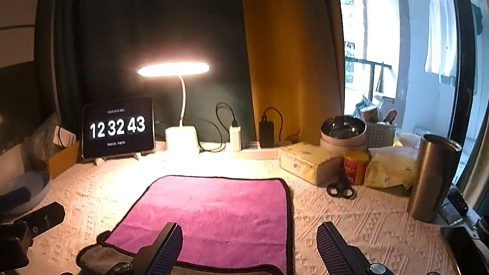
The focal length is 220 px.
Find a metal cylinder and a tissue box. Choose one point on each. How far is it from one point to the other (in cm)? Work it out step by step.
Metal cylinder: pixel (436, 187), depth ≈ 27.5 cm
Tissue box: pixel (318, 166), depth ≈ 43.6 cm
Gap in the image plane ≈ 18.7 cm
Depth gap = 43.6 − 27.5 = 16.1 cm
Straight-line distance = √(gap in the image plane² + depth gap²) = √(18.7² + 16.1²) = 24.7 cm
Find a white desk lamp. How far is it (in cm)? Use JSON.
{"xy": [182, 142], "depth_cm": 59.6}
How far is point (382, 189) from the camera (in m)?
0.421
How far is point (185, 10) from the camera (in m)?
0.479
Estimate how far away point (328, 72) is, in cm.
52.3
